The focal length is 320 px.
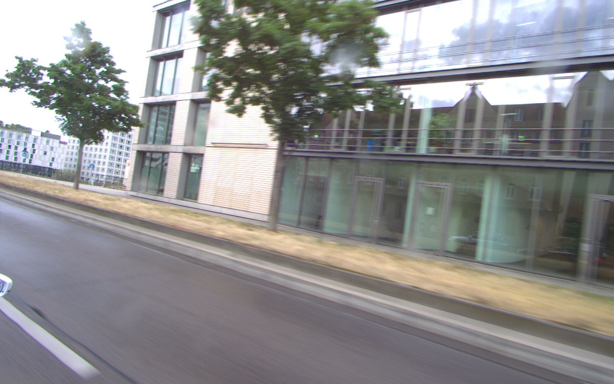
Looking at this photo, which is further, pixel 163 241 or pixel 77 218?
pixel 77 218

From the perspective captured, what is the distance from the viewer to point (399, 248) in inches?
567

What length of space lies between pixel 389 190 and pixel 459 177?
5216mm

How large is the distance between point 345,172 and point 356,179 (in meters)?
1.68

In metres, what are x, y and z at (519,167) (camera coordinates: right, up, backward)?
(8.33, 1.24, -12.44)

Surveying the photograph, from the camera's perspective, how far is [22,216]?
9251 mm

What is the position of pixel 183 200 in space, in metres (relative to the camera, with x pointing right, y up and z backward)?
(-8.84, 0.01, -22.36)

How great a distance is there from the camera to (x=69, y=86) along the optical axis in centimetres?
1779

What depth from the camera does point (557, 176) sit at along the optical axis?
1207cm

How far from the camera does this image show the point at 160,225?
8.16 metres

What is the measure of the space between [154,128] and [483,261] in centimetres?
2392

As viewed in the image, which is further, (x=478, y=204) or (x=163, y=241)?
(x=478, y=204)

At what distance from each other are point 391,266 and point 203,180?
16.7 meters

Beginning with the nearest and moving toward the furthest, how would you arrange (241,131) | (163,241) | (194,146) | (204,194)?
(163,241)
(241,131)
(204,194)
(194,146)

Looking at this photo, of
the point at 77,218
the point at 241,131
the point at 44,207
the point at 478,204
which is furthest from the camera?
the point at 241,131

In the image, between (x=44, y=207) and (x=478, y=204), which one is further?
(x=478, y=204)

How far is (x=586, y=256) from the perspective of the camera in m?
10.7

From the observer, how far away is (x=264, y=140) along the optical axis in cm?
1844

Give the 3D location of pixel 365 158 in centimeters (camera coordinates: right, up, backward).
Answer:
(276, 198, -1537)

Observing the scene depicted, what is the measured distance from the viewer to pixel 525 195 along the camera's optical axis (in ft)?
48.8

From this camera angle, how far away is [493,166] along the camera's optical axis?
12929mm

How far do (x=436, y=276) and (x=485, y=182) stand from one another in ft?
31.4

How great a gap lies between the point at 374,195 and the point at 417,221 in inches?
169
